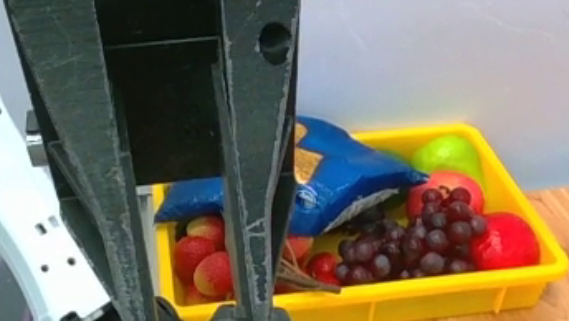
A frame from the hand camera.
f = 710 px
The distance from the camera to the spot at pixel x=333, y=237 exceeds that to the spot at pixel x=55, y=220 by 252 mm.
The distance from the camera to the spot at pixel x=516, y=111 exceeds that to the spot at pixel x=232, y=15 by 684 mm.
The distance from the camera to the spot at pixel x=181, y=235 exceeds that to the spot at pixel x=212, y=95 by 495 mm.
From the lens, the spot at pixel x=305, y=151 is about 710 mm away.
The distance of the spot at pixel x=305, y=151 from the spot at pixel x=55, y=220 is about 297 mm.
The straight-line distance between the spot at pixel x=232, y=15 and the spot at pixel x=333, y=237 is 581 mm.
